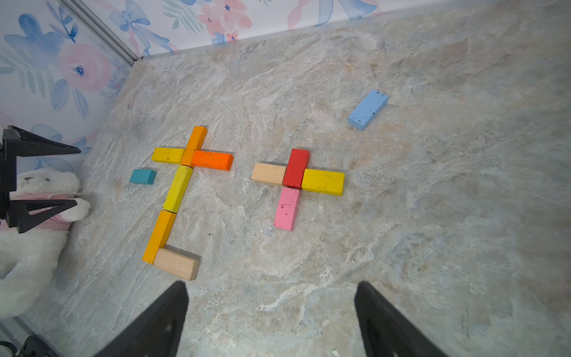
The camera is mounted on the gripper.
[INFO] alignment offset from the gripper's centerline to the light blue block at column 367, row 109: Right 151 millimetres and up 37 millimetres
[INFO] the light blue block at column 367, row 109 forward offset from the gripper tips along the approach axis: 275 millimetres
